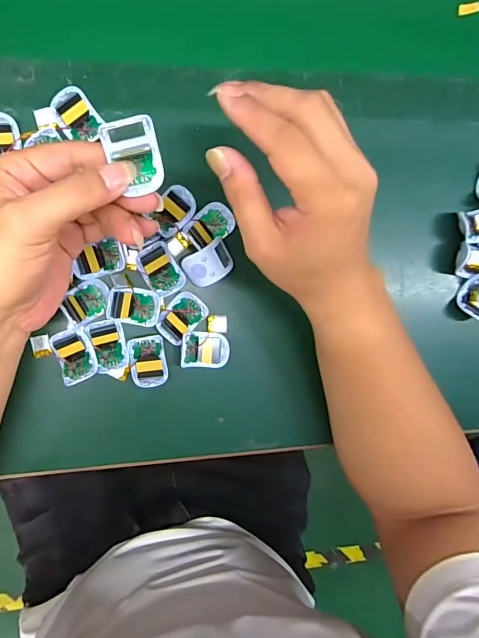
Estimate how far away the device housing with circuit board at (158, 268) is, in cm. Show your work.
Edge pixels: (146, 246), (174, 292)
Physical size ~ 4.4 cm
Size in the image = sqrt((174 - 146)**2 + (292 - 246)**2) = 54 px
Focal length ~ 420 px
Depth = focal length * physical size / size in the image = 420 * 4.4 / 54 = 34.2 cm
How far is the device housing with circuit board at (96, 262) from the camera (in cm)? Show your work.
Edge pixels: (73, 266), (125, 253)
Physical size ~ 4.3 cm
Size in the image = sqrt((125 - 73)**2 + (266 - 253)**2) = 54 px
Depth = focal length * physical size / size in the image = 420 * 4.3 / 54 = 33.4 cm
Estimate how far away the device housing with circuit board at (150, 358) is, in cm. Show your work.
Edge pixels: (142, 337), (151, 387)
Physical size ~ 4.3 cm
Size in the image = sqrt((151 - 142)**2 + (387 - 337)**2) = 51 px
Depth = focal length * physical size / size in the image = 420 * 4.3 / 51 = 35.4 cm
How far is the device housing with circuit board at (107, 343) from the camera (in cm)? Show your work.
Edge pixels: (101, 320), (114, 373)
Physical size ~ 4.4 cm
Size in the image = sqrt((114 - 101)**2 + (373 - 320)**2) = 55 px
Depth = focal length * physical size / size in the image = 420 * 4.4 / 55 = 33.6 cm
